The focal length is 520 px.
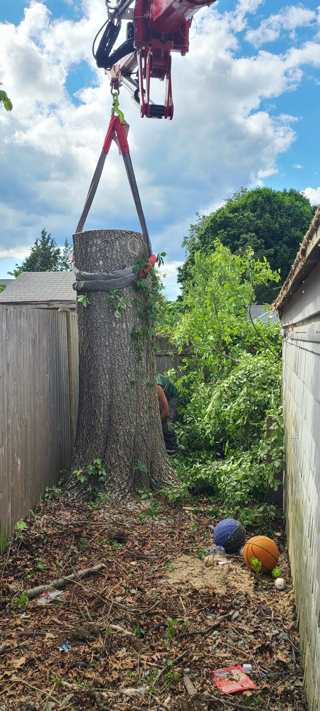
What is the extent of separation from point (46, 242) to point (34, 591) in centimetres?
5834

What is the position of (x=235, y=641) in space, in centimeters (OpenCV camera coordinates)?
(48, 181, 323)

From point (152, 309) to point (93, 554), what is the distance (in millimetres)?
2829

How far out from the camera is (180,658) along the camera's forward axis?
3.05 meters

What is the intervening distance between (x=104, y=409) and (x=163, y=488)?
45.5 inches

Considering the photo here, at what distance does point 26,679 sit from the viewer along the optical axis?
9.26 ft

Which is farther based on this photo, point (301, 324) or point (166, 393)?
point (166, 393)

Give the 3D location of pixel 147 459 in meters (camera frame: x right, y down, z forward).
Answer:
(-0.14, 1.20, 5.97)

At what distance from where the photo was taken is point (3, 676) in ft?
9.31

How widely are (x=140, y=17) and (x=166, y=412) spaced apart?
4.86 m

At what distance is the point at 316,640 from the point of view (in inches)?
89.4

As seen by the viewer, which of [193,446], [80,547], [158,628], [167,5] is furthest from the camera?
[193,446]

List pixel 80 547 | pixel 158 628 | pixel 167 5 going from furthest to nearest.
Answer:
pixel 167 5 > pixel 80 547 > pixel 158 628

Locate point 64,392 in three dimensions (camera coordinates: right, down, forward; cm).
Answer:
(-114, 44, 623)

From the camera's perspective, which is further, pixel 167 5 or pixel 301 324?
pixel 167 5

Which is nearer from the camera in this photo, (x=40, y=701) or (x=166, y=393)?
(x=40, y=701)

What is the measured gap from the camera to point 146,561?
14.6ft

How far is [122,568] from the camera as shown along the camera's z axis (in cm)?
424

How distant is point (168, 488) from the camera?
19.8 feet

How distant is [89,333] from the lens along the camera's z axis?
589 centimetres

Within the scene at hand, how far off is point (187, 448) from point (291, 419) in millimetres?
3767

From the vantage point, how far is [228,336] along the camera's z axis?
27.3 ft

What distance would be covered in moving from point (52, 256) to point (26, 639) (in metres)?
58.1
